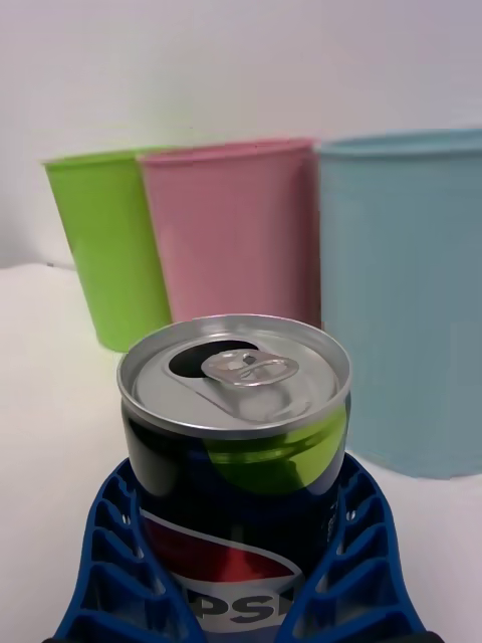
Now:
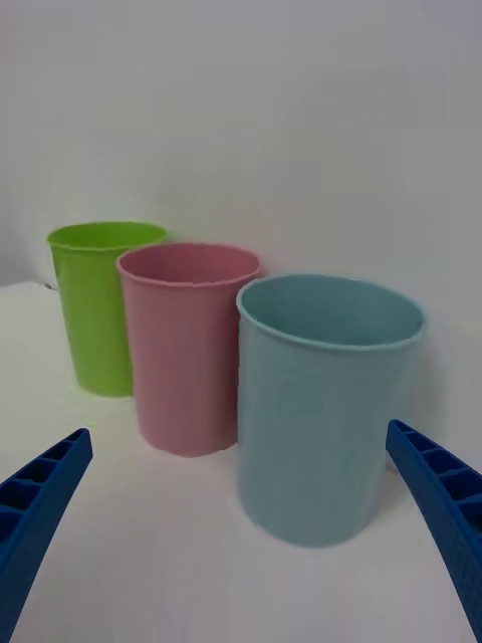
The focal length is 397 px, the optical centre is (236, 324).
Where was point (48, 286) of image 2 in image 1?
[50, 265]
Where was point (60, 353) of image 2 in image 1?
[76, 320]
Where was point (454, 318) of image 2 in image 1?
out of view
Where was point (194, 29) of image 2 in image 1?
out of view
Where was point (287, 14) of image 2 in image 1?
out of view
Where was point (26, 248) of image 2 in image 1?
[21, 225]
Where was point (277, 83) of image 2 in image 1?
out of view
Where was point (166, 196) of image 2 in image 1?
[176, 104]
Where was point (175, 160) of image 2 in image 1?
[183, 52]
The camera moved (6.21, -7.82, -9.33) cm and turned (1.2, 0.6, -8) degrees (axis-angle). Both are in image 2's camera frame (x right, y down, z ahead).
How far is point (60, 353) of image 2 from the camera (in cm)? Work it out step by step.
Match in image 1: (76, 320)
Lens distortion: small
Corrected for the turn = (76, 320) rotated by (-1.2, -0.6, 8) degrees = (73, 306)
Disparity in y = 306 - 353 = -47 px
Pixels from centre = 306 - 324 = -18 px
Depth = (focal length × move down - pixels from centre × move ahead) / disparity = (397 × (-7.82) - (-18) × (-9.33)) / (-47) = (-3104.54 - 167.94) / (-47) = -3272.48 / (-47) = 69.6 cm
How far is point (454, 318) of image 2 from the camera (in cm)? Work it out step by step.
Match in image 1: out of view, so can't triangulate
Depth by eye ≈ 37.3 cm
